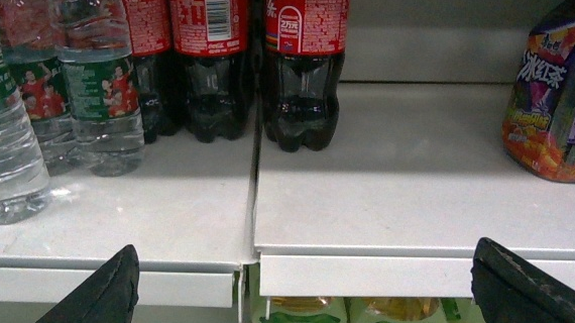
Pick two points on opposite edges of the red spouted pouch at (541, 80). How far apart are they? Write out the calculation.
Actual size ≈ 14.1 cm
Opposite edges: (541, 21), (541, 176)
Size in the image = 176 - 21 = 155 px
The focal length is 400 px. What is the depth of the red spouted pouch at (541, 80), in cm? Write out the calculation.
Depth = focal length · actual size / size in the image = 400 · 14.1 / 155 = 36.4 cm
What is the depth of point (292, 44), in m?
0.368
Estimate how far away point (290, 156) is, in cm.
40.8
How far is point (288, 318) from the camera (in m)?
0.409
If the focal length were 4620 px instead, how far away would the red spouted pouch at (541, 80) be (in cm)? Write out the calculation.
Depth = focal length · actual size / size in the image = 4620 · 14.1 / 155 = 420.3 cm
